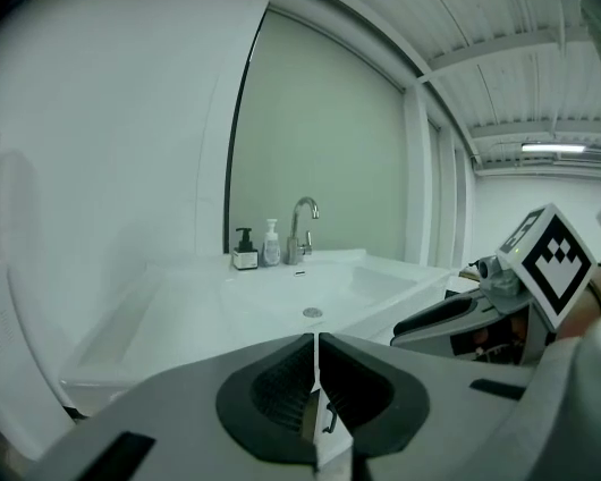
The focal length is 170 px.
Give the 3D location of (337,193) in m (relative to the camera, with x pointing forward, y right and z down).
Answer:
(1.023, 0.223, -0.292)

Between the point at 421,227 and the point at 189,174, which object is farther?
the point at 421,227

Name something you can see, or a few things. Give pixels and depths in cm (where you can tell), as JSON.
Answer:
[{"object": "faucet", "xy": [295, 251], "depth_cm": 65.7}, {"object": "handle", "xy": [329, 420]}]

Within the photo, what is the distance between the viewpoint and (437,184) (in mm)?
1807

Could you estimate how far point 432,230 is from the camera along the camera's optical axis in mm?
1805

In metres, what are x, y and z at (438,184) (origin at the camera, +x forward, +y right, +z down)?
(1.824, 1.800, -0.781)

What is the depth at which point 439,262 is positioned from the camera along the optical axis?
193.0 centimetres

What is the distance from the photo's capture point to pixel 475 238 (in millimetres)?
2671

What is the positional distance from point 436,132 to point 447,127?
0.642 feet

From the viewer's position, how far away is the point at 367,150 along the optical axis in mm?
1129

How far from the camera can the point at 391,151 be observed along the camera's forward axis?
4.185 ft

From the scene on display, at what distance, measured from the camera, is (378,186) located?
121.0 centimetres

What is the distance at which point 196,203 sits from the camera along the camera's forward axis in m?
0.551

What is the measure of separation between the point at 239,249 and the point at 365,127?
1.235m

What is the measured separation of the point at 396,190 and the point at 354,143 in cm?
58.4

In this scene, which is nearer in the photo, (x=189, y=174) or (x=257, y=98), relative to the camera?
(x=189, y=174)

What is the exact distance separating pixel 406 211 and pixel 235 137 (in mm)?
1508

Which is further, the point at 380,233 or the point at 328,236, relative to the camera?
the point at 380,233
